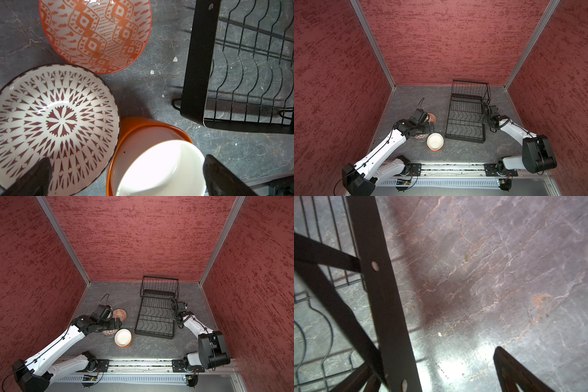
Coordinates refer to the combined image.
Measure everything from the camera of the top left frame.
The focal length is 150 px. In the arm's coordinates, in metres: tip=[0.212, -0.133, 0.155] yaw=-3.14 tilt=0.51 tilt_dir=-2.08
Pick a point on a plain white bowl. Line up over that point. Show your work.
Plain white bowl: pixel (158, 175)
Where the gripper would land: (107, 124)
Error right in the picture ≈ 0.065 m
Error up in the picture ≈ -0.067 m
Picture right, in the arm's axes = (cos(yaw), sin(yaw)) = (cos(-3.14), sin(-3.14)) = (-1.000, -0.002)
Picture up, in the arm's axes = (-sin(yaw), cos(yaw)) = (0.002, -1.000)
Move = error right × picture right + error up × picture up = 0.065 × (-1.000, -0.002) + (-0.067) × (0.002, -1.000) = (-0.065, 0.067) m
Target = tip + move = (0.212, -0.133) + (-0.065, 0.067) = (0.147, -0.066) m
Distance to move = √((-0.065)² + 0.067²) = 0.093 m
Lined up before moving (within 0.02 m)? 0.093 ≥ 0.02, so no
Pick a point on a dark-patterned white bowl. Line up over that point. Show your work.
Dark-patterned white bowl: pixel (50, 128)
Where the gripper would land: (107, 124)
Error right in the picture ≈ -0.062 m
Error up in the picture ≈ -0.005 m
Picture right, in the arm's axes = (cos(yaw), sin(yaw)) = (cos(-3.14), sin(-3.14)) = (-1.000, -0.002)
Picture up, in the arm's axes = (-sin(yaw), cos(yaw)) = (0.002, -1.000)
Move = error right × picture right + error up × picture up = -0.062 × (-1.000, -0.002) + (-0.005) × (0.002, -1.000) = (0.062, 0.005) m
Target = tip + move = (0.212, -0.133) + (0.062, 0.005) = (0.274, -0.128) m
Distance to move = √(0.062² + 0.005²) = 0.062 m
Lined up before moving (within 0.02 m)? 0.062 ≥ 0.02, so no
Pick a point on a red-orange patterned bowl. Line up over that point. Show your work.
Red-orange patterned bowl: pixel (95, 10)
Where the gripper would land: (107, 124)
Error right in the picture ≈ -0.009 m
Error up in the picture ≈ 0.131 m
Picture right, in the arm's axes = (cos(yaw), sin(yaw)) = (cos(-3.14), sin(-3.14)) = (-1.000, -0.002)
Picture up, in the arm's axes = (-sin(yaw), cos(yaw)) = (0.002, -1.000)
Move = error right × picture right + error up × picture up = -0.009 × (-1.000, -0.002) + 0.131 × (0.002, -1.000) = (0.009, -0.131) m
Target = tip + move = (0.212, -0.133) + (0.009, -0.131) = (0.221, -0.264) m
Distance to move = √(0.009² + (-0.131)²) = 0.131 m
Lined up before moving (within 0.02 m)? 0.131 ≥ 0.02, so no
